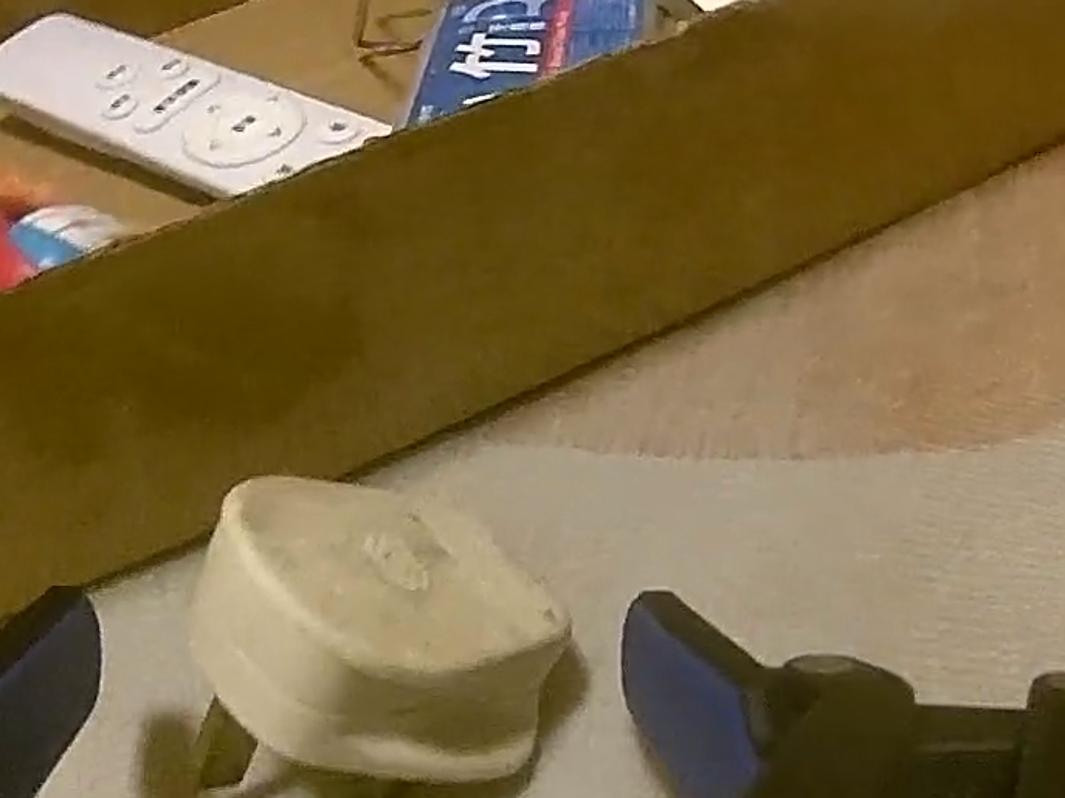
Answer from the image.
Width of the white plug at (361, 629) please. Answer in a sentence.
I'd estimate 5.1 cm.
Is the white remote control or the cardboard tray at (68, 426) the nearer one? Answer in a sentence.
The cardboard tray is closer to the camera.
